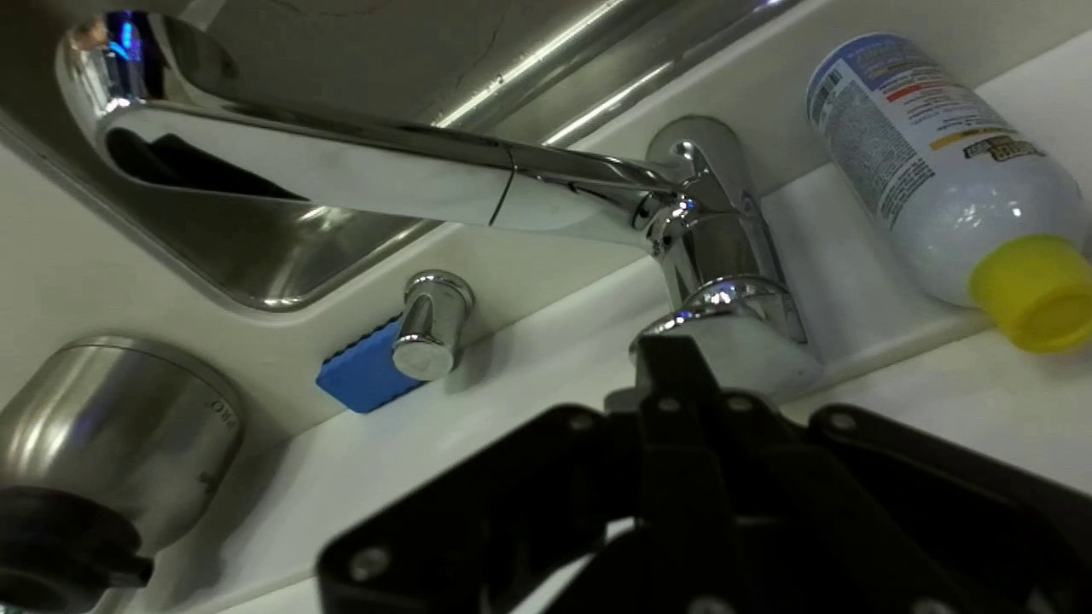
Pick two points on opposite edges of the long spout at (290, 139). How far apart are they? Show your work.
True size ≈ 24.6 cm
Edges: (57, 71), (647, 244)
Size in the image = √((647 − 57)² + (244 − 71)²) = 615 px
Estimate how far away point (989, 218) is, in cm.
23.1
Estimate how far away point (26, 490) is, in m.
0.435
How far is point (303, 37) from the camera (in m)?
0.482
